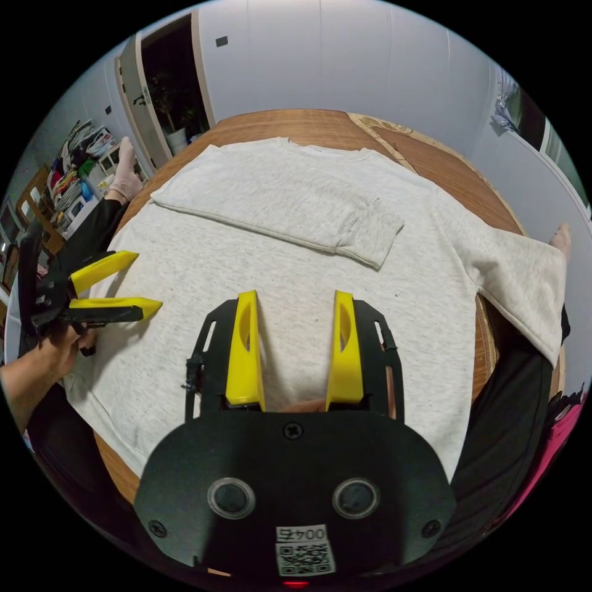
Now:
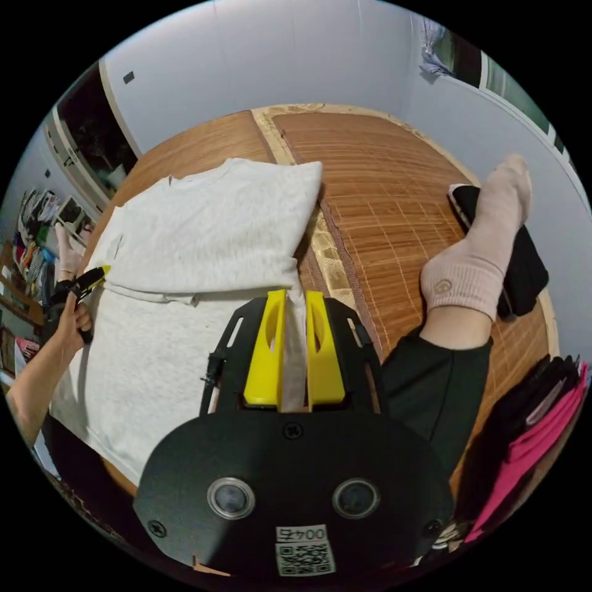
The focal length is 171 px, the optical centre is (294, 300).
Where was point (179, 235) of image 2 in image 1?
[339, 192]
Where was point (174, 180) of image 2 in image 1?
[294, 143]
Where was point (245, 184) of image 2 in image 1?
[392, 178]
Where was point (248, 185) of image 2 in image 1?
[397, 180]
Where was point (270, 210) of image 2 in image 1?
[430, 211]
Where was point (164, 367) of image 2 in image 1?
[327, 334]
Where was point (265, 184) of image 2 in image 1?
[414, 186]
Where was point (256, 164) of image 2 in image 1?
[396, 165]
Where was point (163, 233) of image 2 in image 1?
[306, 182]
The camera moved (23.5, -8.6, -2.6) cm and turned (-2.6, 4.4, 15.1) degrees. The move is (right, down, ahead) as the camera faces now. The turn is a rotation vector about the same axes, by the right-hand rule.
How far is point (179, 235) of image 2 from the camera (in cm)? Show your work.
Match in image 1: (339, 192)
Lens distortion: too large to triangulate
Depth ≈ 28.3 cm
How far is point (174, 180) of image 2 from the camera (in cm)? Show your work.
Match in image 1: (294, 143)
Lens distortion: too large to triangulate
Depth ≈ 39.8 cm
